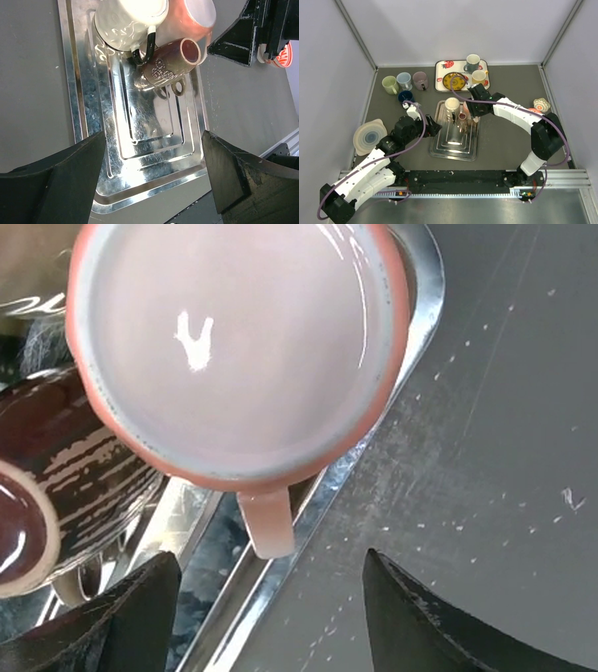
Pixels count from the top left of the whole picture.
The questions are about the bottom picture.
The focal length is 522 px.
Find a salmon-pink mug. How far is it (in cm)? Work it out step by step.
Location: (238, 303)
Edge pixels: (85, 225), (379, 417)
Span in the image = sqrt((379 - 85)^2 + (417 - 225)^2) = 351 px
Real span ≈ 7.8 cm
Depth = focal length * real span / span in the image = 522 * 7.8 / 351 = 11.6 cm
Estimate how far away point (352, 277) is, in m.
0.11
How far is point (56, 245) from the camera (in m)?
0.15
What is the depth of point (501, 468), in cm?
22.1
